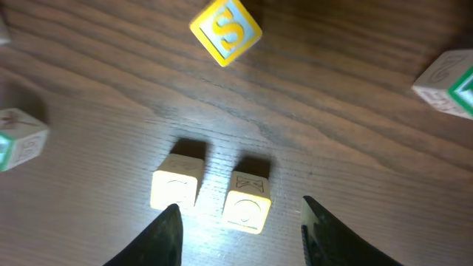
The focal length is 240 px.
Query: Picture a shutter sliding down over the image from the top. Which gets covered first: the yellow-faced cube seen at (248, 199) or the white cube seen at (24, 130)?
A: the white cube B: the yellow-faced cube
Result: A
Query: Would a robot be mistaken if it reported that the white cube seen at (24, 130) appears left of the yellow-faced cube seen at (248, 199) in the camera image?
A: yes B: no
Result: B
Query: If objects are stored in an array ordered by image column, with index 0 at the left, which gets the last index: the white cube seen at (24, 130) or the yellow-faced cube seen at (248, 199)?
A: the white cube B: the yellow-faced cube
Result: B
